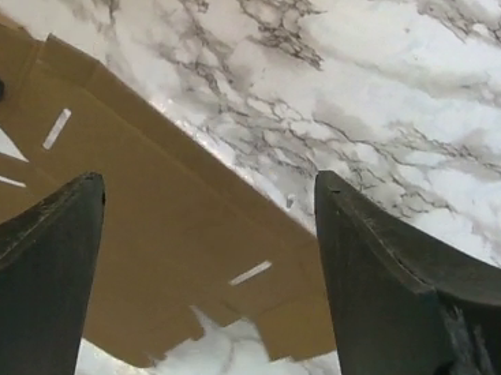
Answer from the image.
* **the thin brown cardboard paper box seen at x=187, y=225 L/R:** left
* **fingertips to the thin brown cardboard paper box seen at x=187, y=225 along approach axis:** 4.7 cm
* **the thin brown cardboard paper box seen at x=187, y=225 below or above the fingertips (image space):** below
